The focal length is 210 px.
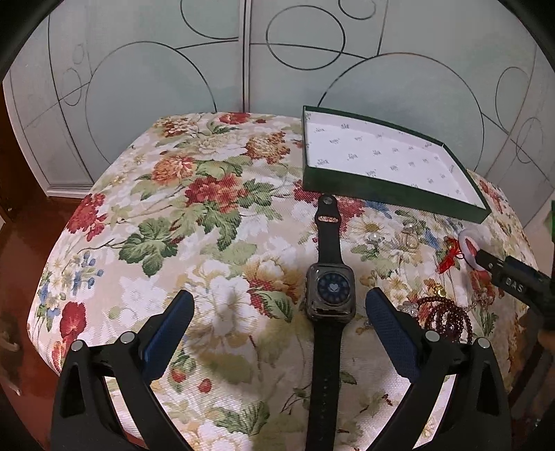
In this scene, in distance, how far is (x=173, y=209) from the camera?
21.6cm

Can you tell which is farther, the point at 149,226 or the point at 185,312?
the point at 149,226

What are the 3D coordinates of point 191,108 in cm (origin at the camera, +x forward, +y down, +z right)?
(41.4, -29.6, -21.1)

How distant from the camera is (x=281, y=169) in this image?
0.875 feet

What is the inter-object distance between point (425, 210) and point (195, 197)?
11.75 inches

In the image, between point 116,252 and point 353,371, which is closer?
point 353,371

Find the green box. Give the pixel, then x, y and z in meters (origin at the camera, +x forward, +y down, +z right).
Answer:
(392, 194), at (0.231, -0.046, 0.137)

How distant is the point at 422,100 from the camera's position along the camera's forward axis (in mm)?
319

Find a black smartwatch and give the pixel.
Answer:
(330, 288)

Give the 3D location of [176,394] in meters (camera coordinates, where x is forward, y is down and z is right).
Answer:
(0.110, 0.121, -0.078)

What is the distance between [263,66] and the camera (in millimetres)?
331

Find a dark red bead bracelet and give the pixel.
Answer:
[447,316]

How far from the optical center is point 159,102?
15.56 inches

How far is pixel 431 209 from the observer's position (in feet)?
0.79

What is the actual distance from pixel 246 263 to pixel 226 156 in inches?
6.74

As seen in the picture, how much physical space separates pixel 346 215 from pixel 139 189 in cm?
26.3

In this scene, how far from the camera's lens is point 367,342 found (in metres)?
0.15

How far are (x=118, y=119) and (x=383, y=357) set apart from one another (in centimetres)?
76.2

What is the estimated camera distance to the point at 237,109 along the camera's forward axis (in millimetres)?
416
